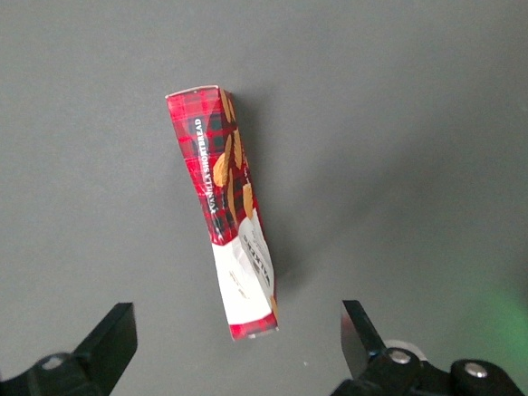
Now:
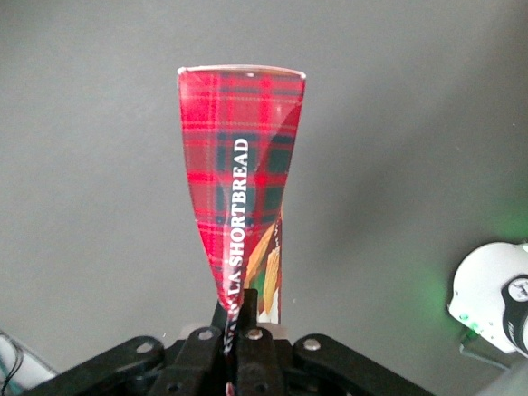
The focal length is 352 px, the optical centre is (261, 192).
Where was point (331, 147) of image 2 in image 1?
[330, 136]
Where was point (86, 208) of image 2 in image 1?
out of view
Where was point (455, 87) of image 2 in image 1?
[511, 18]
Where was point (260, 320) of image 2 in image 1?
moved
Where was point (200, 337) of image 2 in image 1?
on the gripper
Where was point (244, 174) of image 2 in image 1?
moved
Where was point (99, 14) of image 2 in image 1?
out of view
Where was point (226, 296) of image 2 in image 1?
moved
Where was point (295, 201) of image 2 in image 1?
[287, 224]
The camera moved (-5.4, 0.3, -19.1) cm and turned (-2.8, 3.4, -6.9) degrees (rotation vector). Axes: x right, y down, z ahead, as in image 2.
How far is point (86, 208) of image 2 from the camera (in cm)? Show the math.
Same point in image 1: out of view, so can't triangulate
Depth ≈ 56.5 cm
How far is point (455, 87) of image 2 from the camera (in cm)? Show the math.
Same point in image 1: (511, 18)
Lens distortion: small
Without the rotation = (511, 18) rotated by (2.8, -3.4, 6.9) degrees = (505, 34)
Disparity in y = 34 - 87 = -53 px
Pixels from centre = 34 - 192 = -158 px
Depth = (focal length · move down - pixels from centre · move ahead) / disparity = (352 · 0.3 - (-158) · (-19.1)) / (-53) = (105.6 - 3017.8) / (-53) = -2912.2 / (-53) = 54.9 cm
